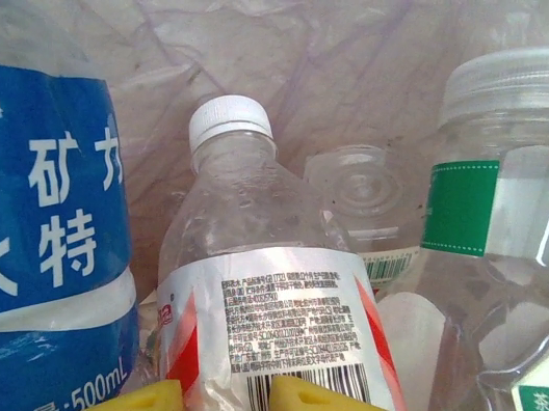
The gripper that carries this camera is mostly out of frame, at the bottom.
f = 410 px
Q: My hand camera: how far up or down to the red-labelled bottle near 281,322 from my aim, in cm? Answer in a sentence.
A: In the end effector frame, the vertical misalignment between the approach axis and the red-labelled bottle near 281,322 is 1.4 centimetres up.
Q: Find the left/right offset of the red-labelled bottle near 281,322 relative to the tips of the gripper. (in cm) Answer in a sentence.
A: Seen from the wrist camera, the red-labelled bottle near 281,322 is offset from the fingertips by 1.3 centimetres to the right.
Q: What distance along the pointing axis separates the jaws from the red-labelled bottle near 281,322, in cm? Answer in a sentence.
A: Along the tool axis, the red-labelled bottle near 281,322 sits beyond the tool tip by 1.1 centimetres.
